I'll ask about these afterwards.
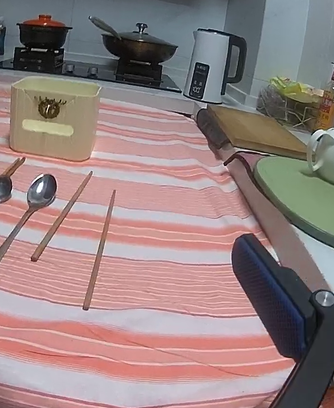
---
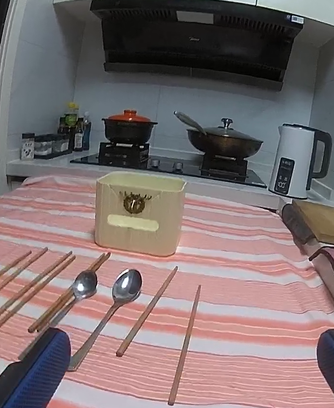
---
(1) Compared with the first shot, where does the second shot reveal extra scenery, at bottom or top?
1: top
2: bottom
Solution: 1
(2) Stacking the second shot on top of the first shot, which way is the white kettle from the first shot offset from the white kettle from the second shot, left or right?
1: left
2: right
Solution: 1
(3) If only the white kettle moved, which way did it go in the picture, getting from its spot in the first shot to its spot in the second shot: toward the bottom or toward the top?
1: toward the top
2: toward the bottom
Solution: 2
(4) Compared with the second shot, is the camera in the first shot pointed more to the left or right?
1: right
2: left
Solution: 1
